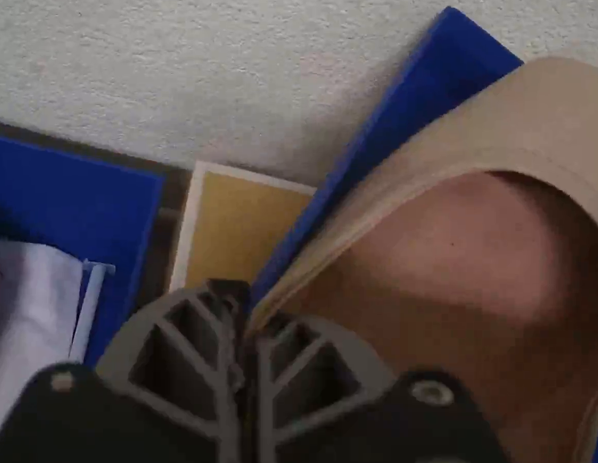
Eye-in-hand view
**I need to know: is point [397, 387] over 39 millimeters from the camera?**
Yes.

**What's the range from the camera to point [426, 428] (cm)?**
Roughly 7.4 centimeters.

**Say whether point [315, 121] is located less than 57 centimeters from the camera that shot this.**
Yes.

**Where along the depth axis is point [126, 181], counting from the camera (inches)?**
Roughly 8.6 inches.

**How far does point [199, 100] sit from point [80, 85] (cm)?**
Roughly 6.7 centimeters.

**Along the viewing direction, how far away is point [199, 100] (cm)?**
Roughly 26.3 centimeters.

